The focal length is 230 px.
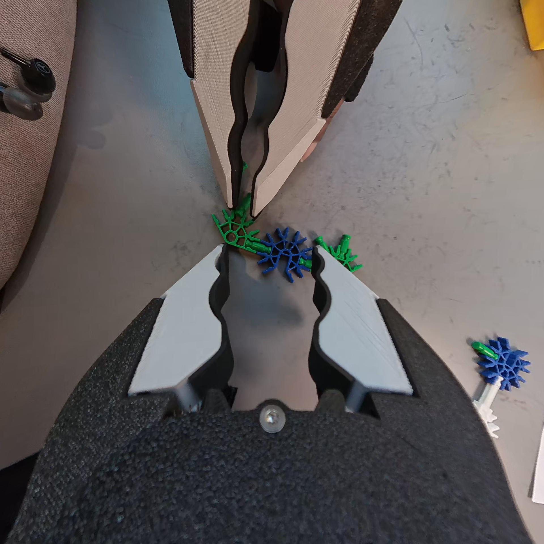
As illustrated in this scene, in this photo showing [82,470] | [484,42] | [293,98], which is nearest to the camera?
[82,470]

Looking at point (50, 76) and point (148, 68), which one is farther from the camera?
point (148, 68)

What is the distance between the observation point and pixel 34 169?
0.129 metres

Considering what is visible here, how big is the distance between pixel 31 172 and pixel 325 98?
0.531 feet

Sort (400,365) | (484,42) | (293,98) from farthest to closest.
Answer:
(484,42) > (293,98) > (400,365)

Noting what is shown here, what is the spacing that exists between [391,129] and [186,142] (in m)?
0.148

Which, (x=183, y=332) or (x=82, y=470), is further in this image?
(x=183, y=332)

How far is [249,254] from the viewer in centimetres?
15.7

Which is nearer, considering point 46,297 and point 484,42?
point 46,297

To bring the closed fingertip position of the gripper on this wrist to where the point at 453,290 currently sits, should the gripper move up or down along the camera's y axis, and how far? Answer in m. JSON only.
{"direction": "down", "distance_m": 0.029}

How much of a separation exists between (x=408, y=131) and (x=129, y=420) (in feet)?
0.749

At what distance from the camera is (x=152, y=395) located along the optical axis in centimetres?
6.0

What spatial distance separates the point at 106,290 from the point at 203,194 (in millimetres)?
88

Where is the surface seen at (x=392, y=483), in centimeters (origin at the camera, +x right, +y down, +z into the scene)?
(2.3, 3.9, 4.3)

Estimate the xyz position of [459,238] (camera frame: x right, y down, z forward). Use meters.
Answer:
(0.143, -0.026, 0.174)

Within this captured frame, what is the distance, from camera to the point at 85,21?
14.8 centimetres

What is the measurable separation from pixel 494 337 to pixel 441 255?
76 mm

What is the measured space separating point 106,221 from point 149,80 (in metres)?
0.098

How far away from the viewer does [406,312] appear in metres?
0.168

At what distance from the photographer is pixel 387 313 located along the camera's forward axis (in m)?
0.086

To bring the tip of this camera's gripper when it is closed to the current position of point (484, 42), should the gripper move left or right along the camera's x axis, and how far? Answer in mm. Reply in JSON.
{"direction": "right", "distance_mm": 166}

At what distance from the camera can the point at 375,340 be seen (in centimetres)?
7.5

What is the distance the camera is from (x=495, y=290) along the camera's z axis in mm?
176

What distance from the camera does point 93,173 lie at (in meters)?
0.147

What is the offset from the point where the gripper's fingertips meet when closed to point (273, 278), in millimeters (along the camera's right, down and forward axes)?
(1, 19, 6)

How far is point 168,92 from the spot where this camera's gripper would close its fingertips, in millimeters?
126

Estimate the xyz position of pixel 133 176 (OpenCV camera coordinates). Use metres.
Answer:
(-0.091, -0.063, 0.149)
